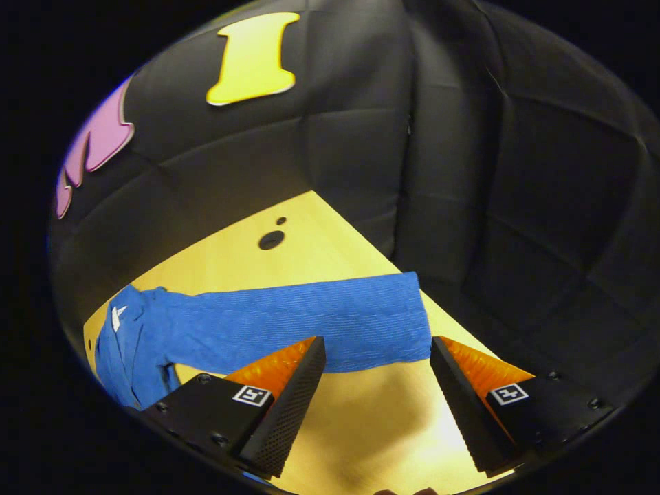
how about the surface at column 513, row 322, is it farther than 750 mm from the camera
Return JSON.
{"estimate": false}
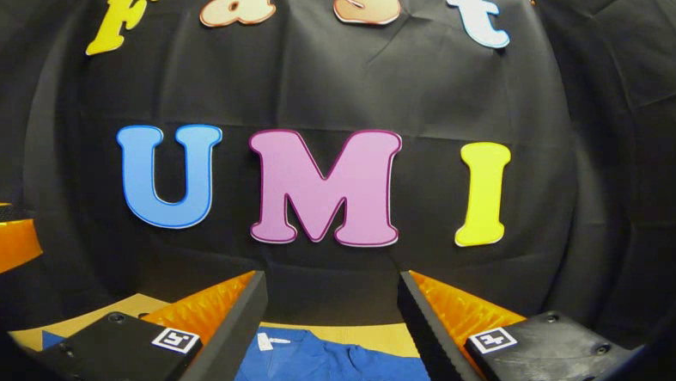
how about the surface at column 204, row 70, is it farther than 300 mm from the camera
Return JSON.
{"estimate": true}
